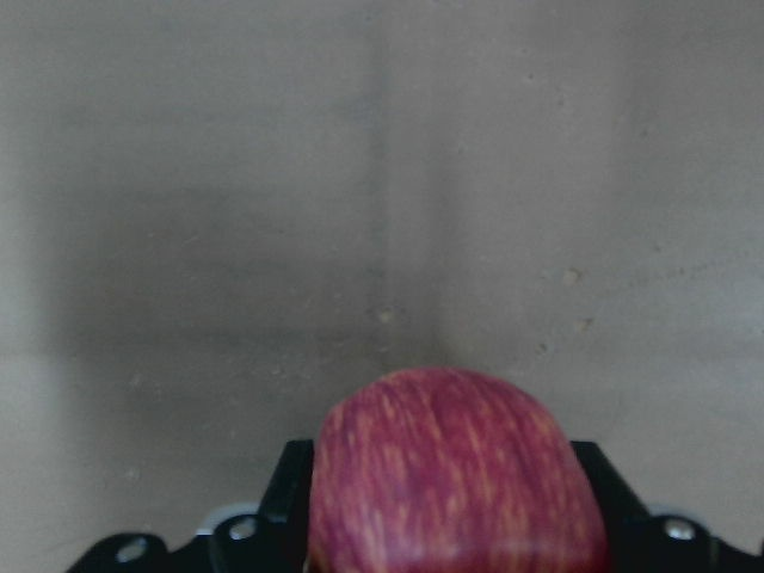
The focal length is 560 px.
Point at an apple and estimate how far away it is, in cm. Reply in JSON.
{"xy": [447, 472], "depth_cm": 10.5}
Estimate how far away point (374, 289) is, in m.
0.150
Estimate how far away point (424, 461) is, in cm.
10.7
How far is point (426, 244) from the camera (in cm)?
14.6
